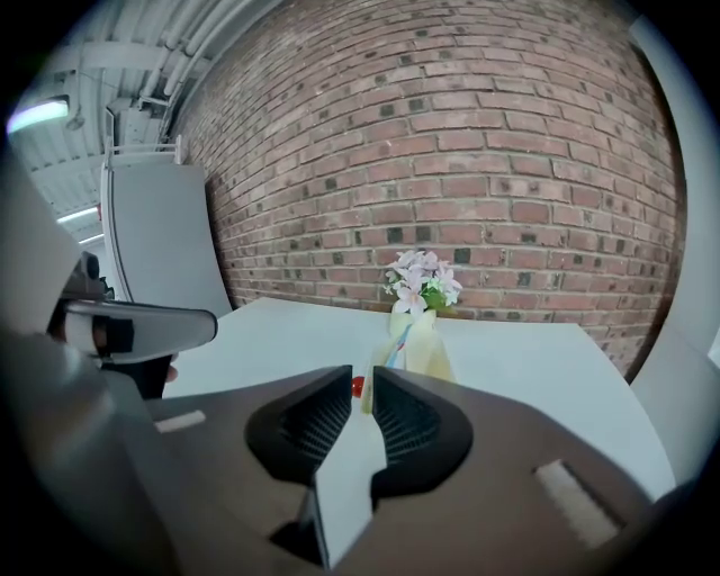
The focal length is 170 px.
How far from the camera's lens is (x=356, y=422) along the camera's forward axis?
0.21 m

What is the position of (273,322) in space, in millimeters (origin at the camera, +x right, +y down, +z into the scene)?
(-293, 120, 516)

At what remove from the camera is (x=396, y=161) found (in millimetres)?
372

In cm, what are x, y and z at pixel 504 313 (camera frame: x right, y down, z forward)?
(39.4, 7.6, 38.9)

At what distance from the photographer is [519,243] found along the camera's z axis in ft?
1.06

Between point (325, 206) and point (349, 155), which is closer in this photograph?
point (349, 155)

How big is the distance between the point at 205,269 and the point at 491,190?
1.21 meters

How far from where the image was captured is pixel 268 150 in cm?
49.2

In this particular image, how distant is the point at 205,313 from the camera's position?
0.314 feet

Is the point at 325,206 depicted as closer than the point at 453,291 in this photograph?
No

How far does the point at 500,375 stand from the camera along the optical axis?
0.782ft

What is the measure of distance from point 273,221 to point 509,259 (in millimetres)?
774

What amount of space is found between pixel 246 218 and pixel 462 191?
2.709 feet

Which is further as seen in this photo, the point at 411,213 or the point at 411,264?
the point at 411,213

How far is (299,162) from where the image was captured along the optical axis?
46.8cm

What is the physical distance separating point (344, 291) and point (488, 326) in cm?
44.3

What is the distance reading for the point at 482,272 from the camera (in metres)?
0.39
